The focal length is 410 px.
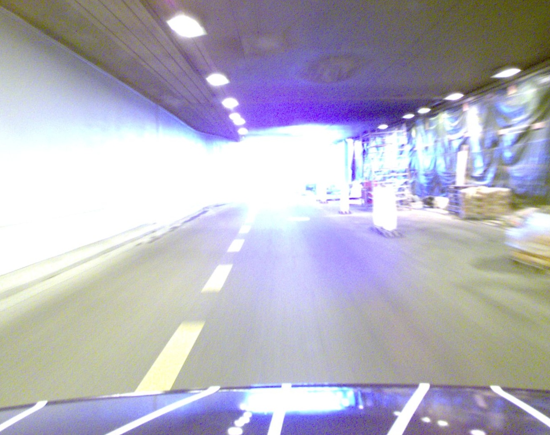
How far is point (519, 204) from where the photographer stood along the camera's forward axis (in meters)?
12.0

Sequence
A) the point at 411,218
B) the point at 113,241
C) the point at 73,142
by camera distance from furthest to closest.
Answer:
the point at 411,218 > the point at 113,241 > the point at 73,142

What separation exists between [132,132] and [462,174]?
12.0 m

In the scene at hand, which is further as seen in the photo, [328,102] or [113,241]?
[328,102]

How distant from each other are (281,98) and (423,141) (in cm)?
888

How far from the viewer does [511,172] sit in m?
12.4

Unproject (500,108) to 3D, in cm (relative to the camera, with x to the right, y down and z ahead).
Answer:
(733, -355, 1279)

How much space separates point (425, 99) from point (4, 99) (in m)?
13.8

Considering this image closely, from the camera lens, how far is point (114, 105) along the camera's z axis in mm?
11039

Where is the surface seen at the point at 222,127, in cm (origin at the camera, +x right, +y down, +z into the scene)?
(-283, -490, 2170)

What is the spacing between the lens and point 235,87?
12011 millimetres

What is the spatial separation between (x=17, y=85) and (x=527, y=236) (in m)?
8.65

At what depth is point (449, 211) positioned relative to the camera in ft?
47.8

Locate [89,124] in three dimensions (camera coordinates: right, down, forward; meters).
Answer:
(-4.38, -2.21, 9.57)

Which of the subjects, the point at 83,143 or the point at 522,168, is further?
the point at 522,168

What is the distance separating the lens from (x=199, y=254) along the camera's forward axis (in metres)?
9.29

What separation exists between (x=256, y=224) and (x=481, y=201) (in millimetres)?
7269

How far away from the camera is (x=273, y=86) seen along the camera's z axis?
12.1 metres

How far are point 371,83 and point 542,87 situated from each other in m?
4.63

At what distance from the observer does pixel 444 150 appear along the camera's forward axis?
1705cm

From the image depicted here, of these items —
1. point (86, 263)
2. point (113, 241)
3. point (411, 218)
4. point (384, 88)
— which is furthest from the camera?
point (411, 218)

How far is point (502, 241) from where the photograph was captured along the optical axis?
9.30 meters

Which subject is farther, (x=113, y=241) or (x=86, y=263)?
(x=113, y=241)
